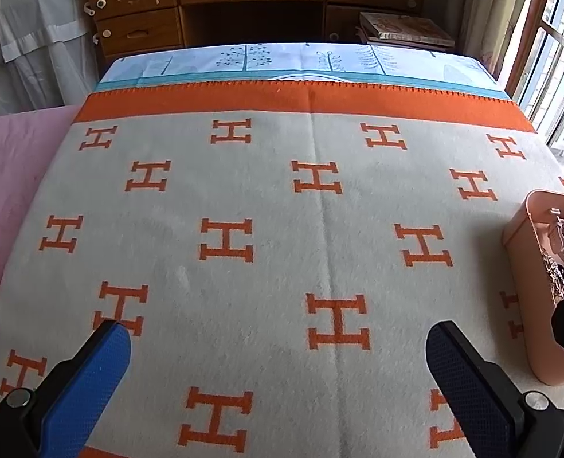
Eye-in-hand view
Looking at the spot at [24, 109] and the spot at [348, 89], what sits nearer the lens is the spot at [348, 89].
The camera sees the spot at [2, 259] at a depth of 429 millimeters.
The distance from the camera to the spot at [137, 390] is 223 millimeters.
